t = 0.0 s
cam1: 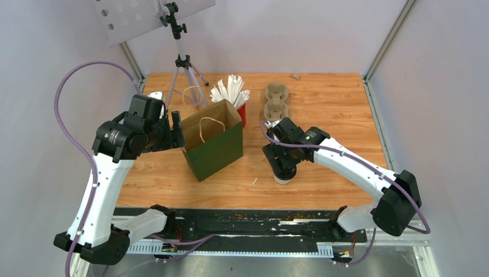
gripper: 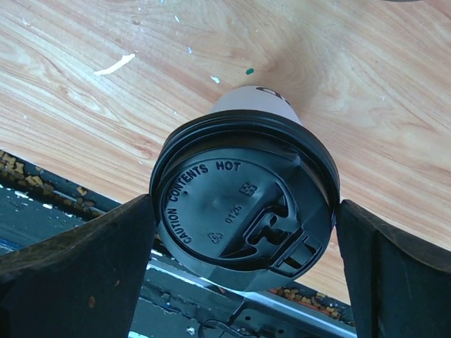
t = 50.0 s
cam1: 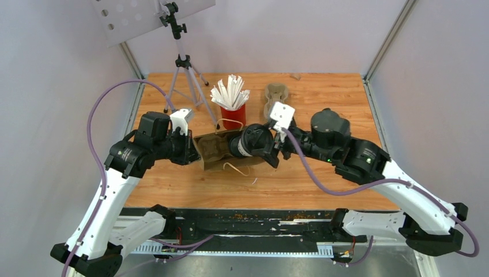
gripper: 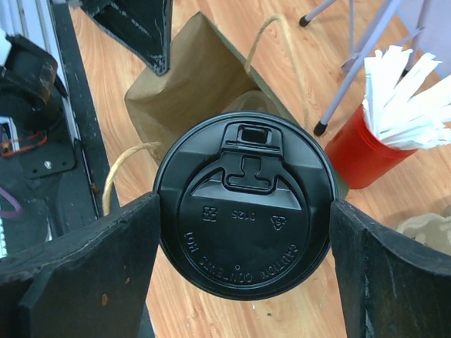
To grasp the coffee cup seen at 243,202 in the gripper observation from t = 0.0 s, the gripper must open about 3.3 inches.
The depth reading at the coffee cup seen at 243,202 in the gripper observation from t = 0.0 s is 5.4 inches.
